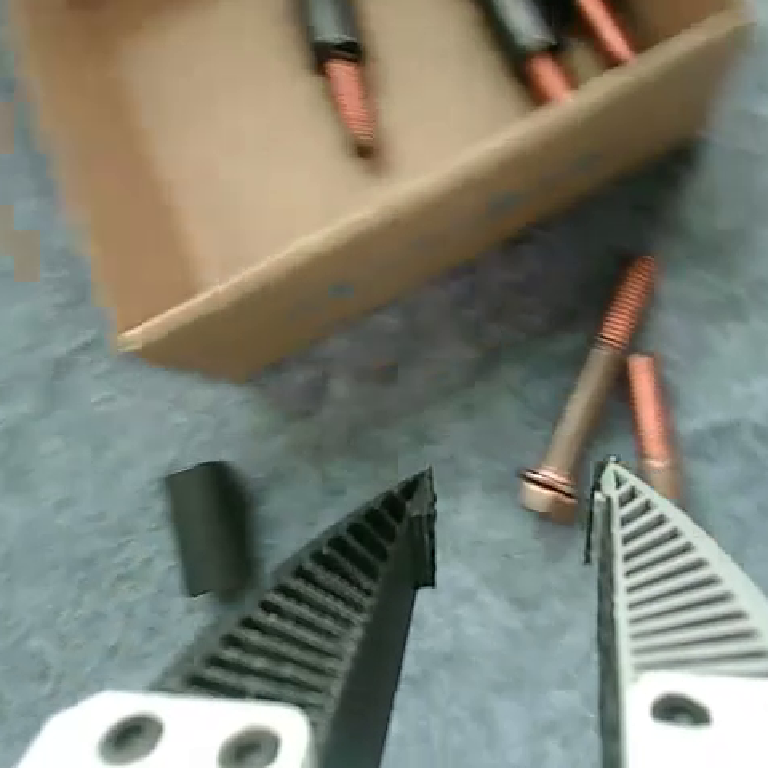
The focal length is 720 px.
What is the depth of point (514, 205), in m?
0.182
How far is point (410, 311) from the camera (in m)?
0.207
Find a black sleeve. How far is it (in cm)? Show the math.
Location: (210, 524)
Opposite edges: (175, 538), (252, 524)
Size in the image = sqrt((252 - 175)^2 + (538 - 524)^2) = 78 px
True size: about 2.1 cm
Depth = focal length * true size / size in the image = 720 * 2.1 / 78 = 19.4 cm
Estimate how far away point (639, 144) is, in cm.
18.4
